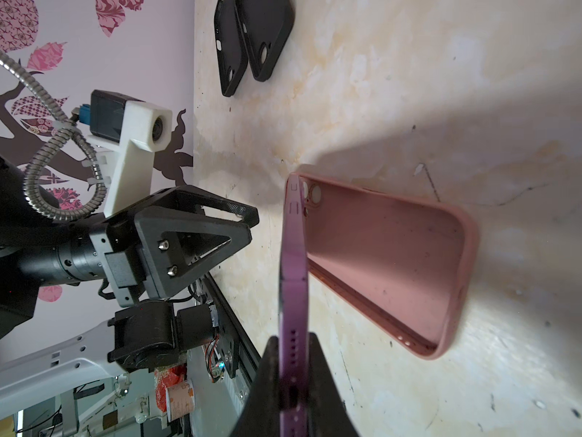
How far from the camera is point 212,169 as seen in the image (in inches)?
18.13

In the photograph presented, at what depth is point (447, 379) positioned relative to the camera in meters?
0.12

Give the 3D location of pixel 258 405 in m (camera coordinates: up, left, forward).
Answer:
(-0.044, 0.008, 0.064)

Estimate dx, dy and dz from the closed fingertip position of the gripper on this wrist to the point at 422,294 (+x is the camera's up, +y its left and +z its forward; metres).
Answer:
(0.009, -0.071, 0.035)

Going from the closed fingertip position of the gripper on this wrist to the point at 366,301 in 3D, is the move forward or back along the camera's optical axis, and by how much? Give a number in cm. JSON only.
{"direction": "forward", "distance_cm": 6.8}

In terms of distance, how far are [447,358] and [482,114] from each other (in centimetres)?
10.9

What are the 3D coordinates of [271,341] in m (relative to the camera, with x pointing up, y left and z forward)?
(-0.040, 0.007, 0.088)

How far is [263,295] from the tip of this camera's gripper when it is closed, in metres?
0.21

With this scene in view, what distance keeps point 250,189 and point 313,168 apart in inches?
5.29

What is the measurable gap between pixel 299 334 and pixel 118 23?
0.73m

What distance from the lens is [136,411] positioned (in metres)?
1.07

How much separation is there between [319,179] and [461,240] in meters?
0.11

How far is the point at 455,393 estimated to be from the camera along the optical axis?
12.2 cm

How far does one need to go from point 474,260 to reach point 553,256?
2.5cm

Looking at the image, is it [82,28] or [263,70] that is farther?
[82,28]

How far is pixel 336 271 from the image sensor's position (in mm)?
187

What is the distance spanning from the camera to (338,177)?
0.595 ft

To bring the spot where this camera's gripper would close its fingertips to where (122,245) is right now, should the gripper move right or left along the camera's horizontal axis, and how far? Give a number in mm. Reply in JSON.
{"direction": "left", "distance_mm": 124}

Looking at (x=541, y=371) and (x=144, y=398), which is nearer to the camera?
(x=541, y=371)

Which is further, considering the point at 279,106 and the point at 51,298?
the point at 51,298

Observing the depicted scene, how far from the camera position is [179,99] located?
61.5 centimetres

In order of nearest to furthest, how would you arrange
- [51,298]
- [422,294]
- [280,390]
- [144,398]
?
1. [280,390]
2. [422,294]
3. [51,298]
4. [144,398]

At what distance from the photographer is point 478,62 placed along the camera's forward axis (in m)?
0.10

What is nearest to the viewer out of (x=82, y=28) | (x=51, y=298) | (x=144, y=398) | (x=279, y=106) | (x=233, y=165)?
(x=279, y=106)

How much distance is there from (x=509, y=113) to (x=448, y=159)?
2.7cm

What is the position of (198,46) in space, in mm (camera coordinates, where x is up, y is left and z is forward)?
(349, 200, 514)

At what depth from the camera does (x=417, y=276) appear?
133 millimetres
